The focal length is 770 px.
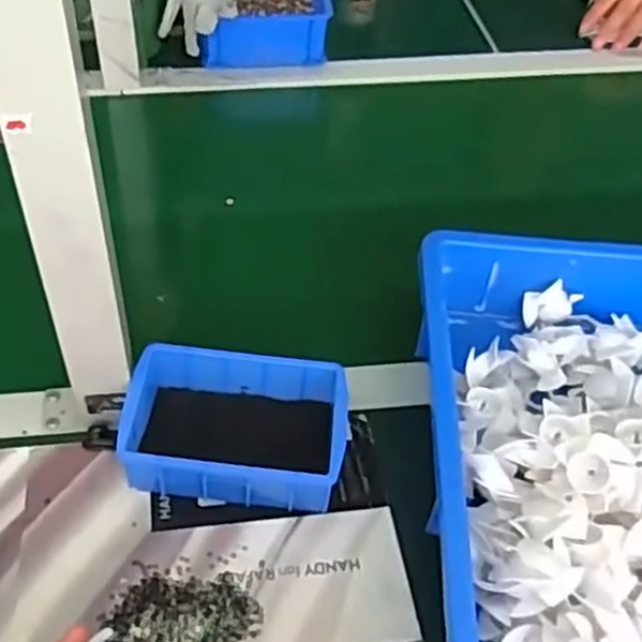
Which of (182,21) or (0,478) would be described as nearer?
(0,478)

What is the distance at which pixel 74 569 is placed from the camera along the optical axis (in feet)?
1.594

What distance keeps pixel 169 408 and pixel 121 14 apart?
45.0cm

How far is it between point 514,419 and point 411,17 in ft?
2.130

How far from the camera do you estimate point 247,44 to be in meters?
0.860

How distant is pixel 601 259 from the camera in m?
0.598

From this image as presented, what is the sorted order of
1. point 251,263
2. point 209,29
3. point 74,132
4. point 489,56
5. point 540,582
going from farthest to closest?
point 251,263
point 489,56
point 209,29
point 540,582
point 74,132

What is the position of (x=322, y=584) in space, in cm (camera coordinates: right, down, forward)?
(0.0, 16.8, 49.1)

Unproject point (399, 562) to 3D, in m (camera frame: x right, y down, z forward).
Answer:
(0.049, 0.156, 0.504)

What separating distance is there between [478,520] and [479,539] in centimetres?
1.3

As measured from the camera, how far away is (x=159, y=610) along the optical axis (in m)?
0.471

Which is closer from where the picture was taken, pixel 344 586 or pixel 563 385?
pixel 344 586

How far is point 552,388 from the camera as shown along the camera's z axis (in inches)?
22.63

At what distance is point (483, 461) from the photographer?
0.477m

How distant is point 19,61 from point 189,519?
1.015 ft

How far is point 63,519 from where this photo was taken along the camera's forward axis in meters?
0.506

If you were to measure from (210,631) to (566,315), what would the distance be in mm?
357

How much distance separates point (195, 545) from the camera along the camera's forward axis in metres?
0.502

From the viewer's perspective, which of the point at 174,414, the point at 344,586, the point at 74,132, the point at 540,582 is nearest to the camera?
the point at 74,132

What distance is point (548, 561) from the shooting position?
43.3cm

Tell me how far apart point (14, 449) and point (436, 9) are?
2.555 feet

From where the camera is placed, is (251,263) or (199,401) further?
(251,263)

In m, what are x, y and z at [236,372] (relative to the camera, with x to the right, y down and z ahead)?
(-0.061, 0.037, 0.545)
